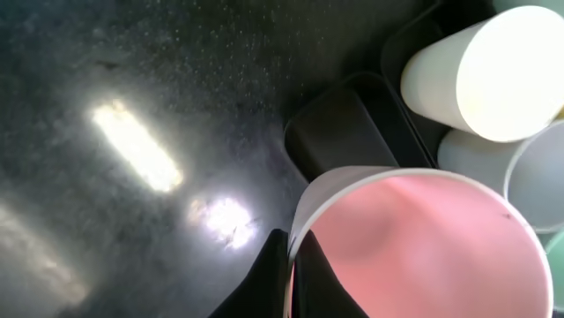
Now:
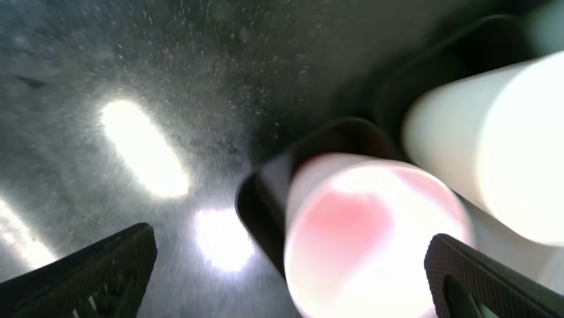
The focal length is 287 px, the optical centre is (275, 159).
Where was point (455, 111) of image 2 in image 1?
[438, 61]
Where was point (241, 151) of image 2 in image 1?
[274, 110]
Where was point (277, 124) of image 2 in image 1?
[302, 85]
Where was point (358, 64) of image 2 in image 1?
[361, 34]
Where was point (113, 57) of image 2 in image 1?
[171, 40]
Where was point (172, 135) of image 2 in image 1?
[220, 101]
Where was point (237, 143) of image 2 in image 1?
[271, 103]
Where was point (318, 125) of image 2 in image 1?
[333, 85]
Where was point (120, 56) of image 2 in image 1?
[177, 39]
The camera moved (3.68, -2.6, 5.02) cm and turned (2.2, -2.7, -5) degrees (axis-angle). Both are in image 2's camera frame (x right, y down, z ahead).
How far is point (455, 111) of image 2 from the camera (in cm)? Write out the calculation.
Match in image 1: (438, 61)
Lens distortion: small
Corrected for the turn = (438, 61) rotated by (-2.2, 2.7, 5) degrees = (462, 86)
Shift in y = 86 − 111 = -25 px
Pixels from centre = 86 − 159 = -73 px
Depth = (focal length × move down − pixels from centre × move ahead) ÷ shift = (287 × (-2.6) − (-73) × 5.02) ÷ (-25) = (-746.2 − (-366.46)) ÷ (-25) = -379.74 ÷ (-25) = 15.2 cm
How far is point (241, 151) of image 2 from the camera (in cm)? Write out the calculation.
Match in image 1: (274, 110)
Lens distortion: small
Corrected for the turn = (274, 110) rotated by (-2.2, 2.7, 5) degrees = (291, 122)
Shift in x = 291 − 241 = 50 px
Pixels from centre = 291 − 275 = 16 px
Depth = (focal length × move right − pixels from centre × move ahead) ÷ shift = (287 × 3.68 − 16 × 5.02) ÷ 50 = (1056.16 − 80.32) ÷ 50 = 975.84 ÷ 50 = 19.5 cm
